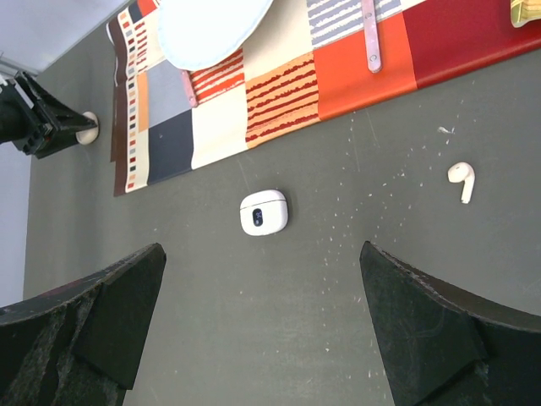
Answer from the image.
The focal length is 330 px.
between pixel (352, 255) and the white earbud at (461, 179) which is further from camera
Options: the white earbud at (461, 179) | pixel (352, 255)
pixel (352, 255)

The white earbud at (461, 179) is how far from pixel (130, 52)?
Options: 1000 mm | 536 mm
536 mm

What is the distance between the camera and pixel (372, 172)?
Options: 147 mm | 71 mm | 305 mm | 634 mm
305 mm

